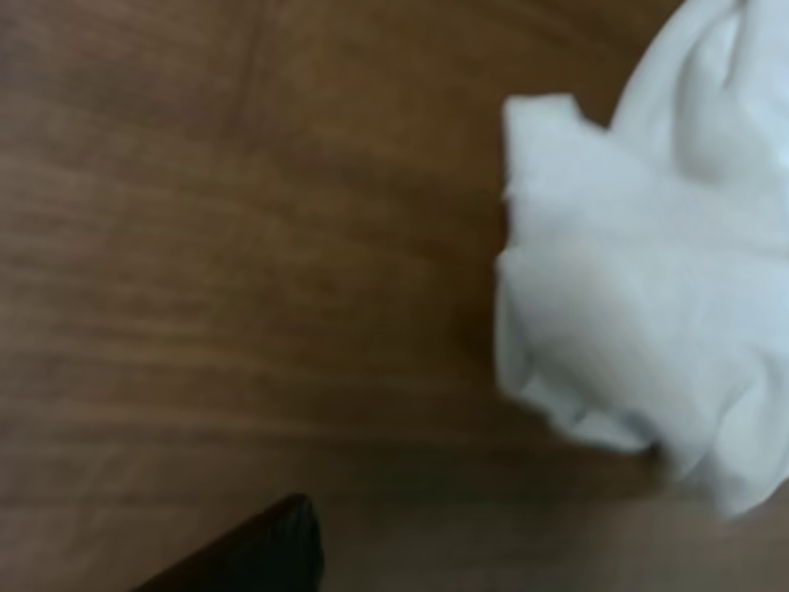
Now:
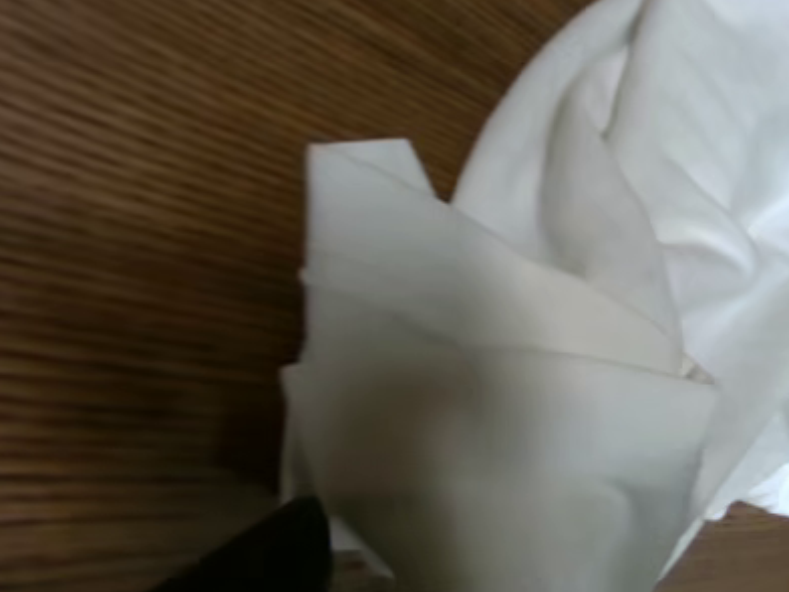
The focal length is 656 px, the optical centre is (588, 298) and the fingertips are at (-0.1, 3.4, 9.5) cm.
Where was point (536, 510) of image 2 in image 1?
[689, 360]
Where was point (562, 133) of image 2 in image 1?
[689, 85]
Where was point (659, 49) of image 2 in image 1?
[766, 10]
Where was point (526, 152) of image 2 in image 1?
[661, 100]
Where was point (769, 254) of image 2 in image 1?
out of view
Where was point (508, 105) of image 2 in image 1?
[644, 67]
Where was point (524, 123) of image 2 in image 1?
[658, 79]
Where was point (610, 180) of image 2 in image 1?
[732, 115]
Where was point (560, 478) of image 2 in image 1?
[706, 339]
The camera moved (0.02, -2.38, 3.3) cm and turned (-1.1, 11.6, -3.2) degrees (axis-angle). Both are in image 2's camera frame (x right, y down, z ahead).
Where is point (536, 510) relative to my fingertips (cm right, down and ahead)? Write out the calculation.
Match in image 1: (689, 360)
Lens distortion: small
Corrected for the turn = (689, 360) rotated by (1.1, -11.6, 3.2) degrees = (552, 349)
Shift in y = 349 − 510 = -161 px
Pixels from centre = 349 − 298 = 51 px
Depth = (focal length × move down − pixels from centre × move ahead) ÷ shift = (656 × (-2.38) − 51 × 3.3) ÷ (-161) = (-1561.28 − 168.3) ÷ (-161) = -1729.58 ÷ (-161) = 10.7 cm
Right of the camera = (x − centre x) × depth ÷ focal length = (536 − 588) × 10.7 ÷ 656 = -0.8 cm
Down from the camera = (y − centre y) × depth ÷ focal length = (510 − 298) × 10.7 ÷ 656 = 3.5 cm
Offset = (right, down, depth) − fingertips = (-0.8, 3.5, 10.7) − (-0.1, 3.4, 9.5) = (-0.7, 0.1, 1.2) cm
Is that point where the fingertips would close? maybe
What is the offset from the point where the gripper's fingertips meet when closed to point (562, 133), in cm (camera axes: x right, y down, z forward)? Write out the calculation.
Match in image 1: (689, 85)
Lens distortion: small
Corrected for the turn = (689, 85) rotated by (1.1, -11.6, 3.2) degrees = (568, 76)
Shift in y = 76 − 133 = -57 px
Pixels from centre = 76 − 298 = -222 px
Depth = (focal length × move down − pixels from centre × move ahead) ÷ shift = (656 × (-2.38) − (-222) × 3.3) ÷ (-57) = (-1561.28 − (-732.6)) ÷ (-57) = -828.68 ÷ (-57) = 14.5 cm
Right of the camera = (x − centre x) × depth ÷ focal length = (562 − 588) × 14.5 ÷ 656 = -0.6 cm
Down from the camera = (y − centre y) × depth ÷ focal length = (133 − 298) × 14.5 ÷ 656 = -3.6 cm
Offset = (right, down, depth) − fingertips = (-0.6, -3.6, 14.5) − (-0.1, 3.4, 9.5) = (-0.5, -7.0, 5.0) cm
Is that point where the fingertips would close? no
